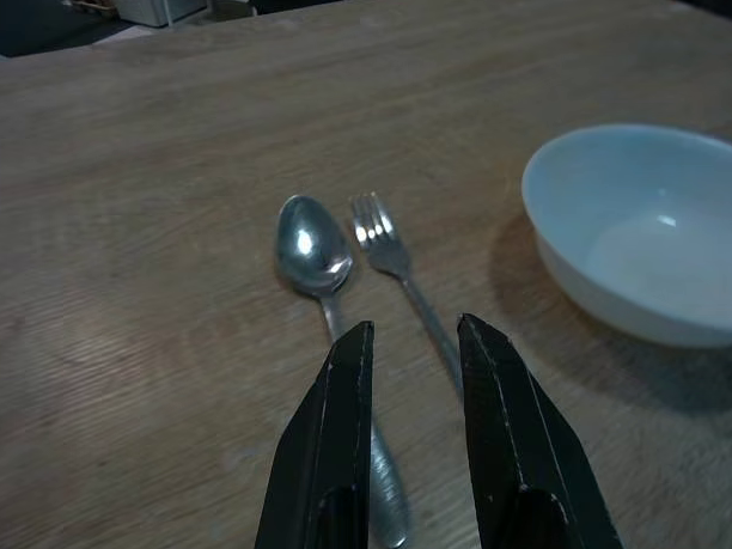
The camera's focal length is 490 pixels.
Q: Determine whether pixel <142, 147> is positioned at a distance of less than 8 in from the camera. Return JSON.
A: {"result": false}
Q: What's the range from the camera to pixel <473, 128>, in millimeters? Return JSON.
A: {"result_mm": 356}
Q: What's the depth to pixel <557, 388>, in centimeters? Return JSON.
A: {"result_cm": 20.5}
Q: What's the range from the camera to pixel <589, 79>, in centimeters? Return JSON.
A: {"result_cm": 41.4}
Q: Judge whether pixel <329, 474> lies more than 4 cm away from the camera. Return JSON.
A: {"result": true}
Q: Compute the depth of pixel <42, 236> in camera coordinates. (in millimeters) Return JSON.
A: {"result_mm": 274}
